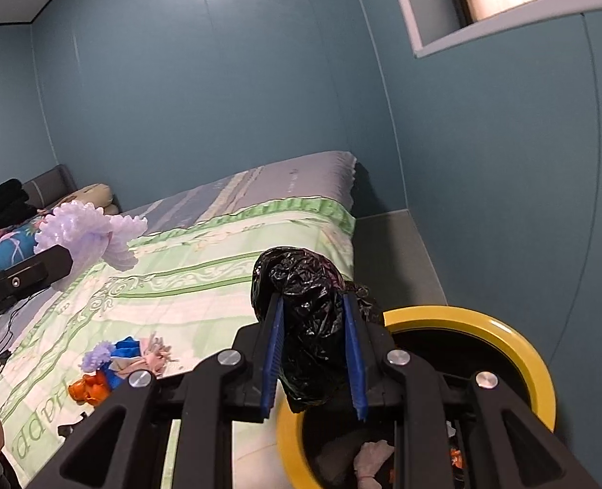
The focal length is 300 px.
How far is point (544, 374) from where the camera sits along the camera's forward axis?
7.55 inches

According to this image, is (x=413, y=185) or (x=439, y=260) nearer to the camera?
(x=439, y=260)

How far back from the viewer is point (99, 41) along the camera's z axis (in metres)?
1.406

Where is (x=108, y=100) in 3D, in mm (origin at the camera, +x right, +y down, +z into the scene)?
(-1422, -1016, 1636)

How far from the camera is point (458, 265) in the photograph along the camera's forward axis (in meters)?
0.790

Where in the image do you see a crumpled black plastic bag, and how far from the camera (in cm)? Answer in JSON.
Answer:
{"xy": [310, 322], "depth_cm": 11.5}

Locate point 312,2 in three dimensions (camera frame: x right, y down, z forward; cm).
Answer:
(4.5, -131.6, 121.7)

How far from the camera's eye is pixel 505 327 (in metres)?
0.262

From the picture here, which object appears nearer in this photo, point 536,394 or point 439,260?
point 536,394

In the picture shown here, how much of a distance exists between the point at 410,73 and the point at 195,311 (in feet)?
3.070

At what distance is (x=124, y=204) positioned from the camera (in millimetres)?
2049

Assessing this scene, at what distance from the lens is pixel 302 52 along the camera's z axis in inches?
54.39

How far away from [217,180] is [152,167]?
0.542m

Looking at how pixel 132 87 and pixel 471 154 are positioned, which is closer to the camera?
pixel 471 154

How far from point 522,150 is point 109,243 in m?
0.486

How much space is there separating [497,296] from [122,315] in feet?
2.713

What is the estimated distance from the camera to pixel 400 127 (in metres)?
1.338

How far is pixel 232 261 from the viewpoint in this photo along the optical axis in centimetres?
63.3
